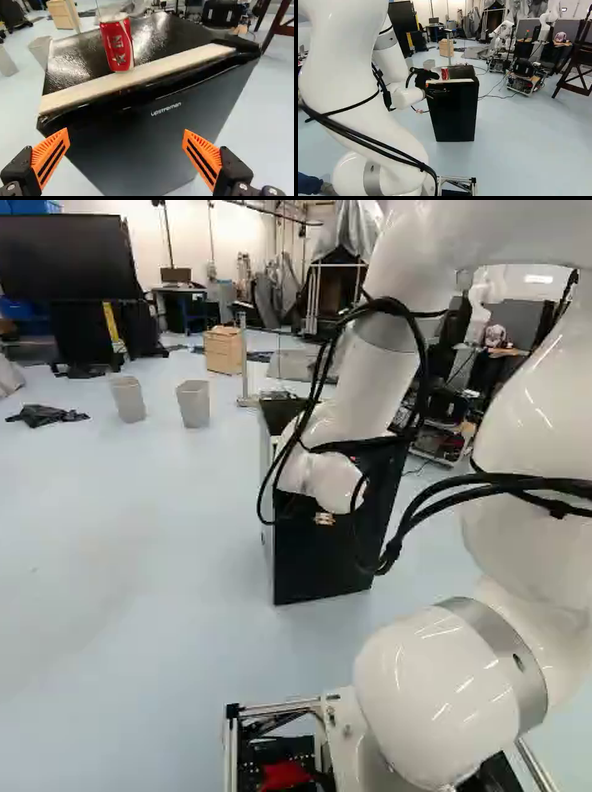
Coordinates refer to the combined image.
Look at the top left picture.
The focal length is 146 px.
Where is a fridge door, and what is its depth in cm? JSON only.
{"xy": [139, 131], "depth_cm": 33.4}
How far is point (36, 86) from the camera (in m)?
1.808
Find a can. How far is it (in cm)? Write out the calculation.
Pixel: (117, 43)
Edge pixels: (103, 45), (131, 40)
Size in pixels = √((131 − 103)² + (45 − 40)²) = 28 px
Actual size ≈ 5.5 cm
Depth = focal length × actual size ÷ size in pixels = 146 × 5.5 ÷ 28 = 28.7 cm
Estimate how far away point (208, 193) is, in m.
0.787
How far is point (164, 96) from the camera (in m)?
0.285
